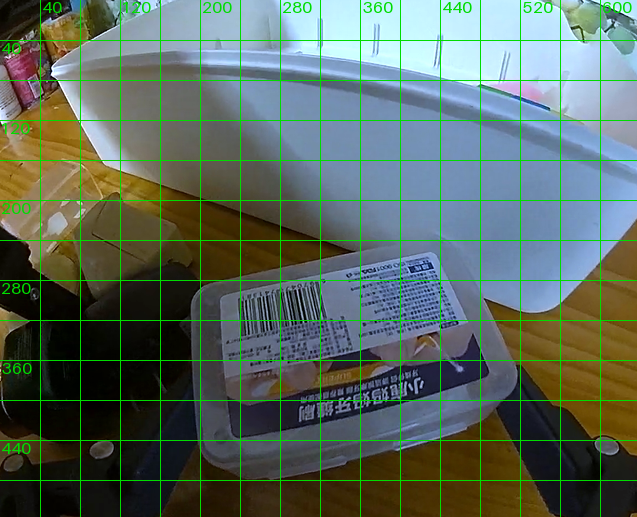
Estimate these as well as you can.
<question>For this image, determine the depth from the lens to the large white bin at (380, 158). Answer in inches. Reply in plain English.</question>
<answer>Relative to the camera, the large white bin at (380, 158) sits at a depth of 4.1 inches.</answer>
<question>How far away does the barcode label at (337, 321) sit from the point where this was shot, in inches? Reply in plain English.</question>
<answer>The z-distance from the camera to the barcode label at (337, 321) is 3.7 inches.</answer>
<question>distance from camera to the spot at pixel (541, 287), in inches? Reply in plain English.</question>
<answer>The distance from the camera to the spot at pixel (541, 287) is 4.3 inches.</answer>
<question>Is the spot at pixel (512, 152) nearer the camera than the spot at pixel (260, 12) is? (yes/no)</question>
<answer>Yes.</answer>
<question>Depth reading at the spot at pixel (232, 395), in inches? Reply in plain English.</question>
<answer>The camera sees the spot at pixel (232, 395) at a depth of 3.4 inches.</answer>
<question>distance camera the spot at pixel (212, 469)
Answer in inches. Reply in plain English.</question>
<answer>The spot at pixel (212, 469) has a depth from the camera of 4.0 inches.</answer>
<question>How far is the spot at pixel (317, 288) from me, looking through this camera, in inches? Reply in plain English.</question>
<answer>The depth of the spot at pixel (317, 288) is 4.0 inches.</answer>
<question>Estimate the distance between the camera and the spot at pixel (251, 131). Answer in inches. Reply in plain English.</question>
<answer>From the lens, the spot at pixel (251, 131) is about 4.8 inches away.</answer>
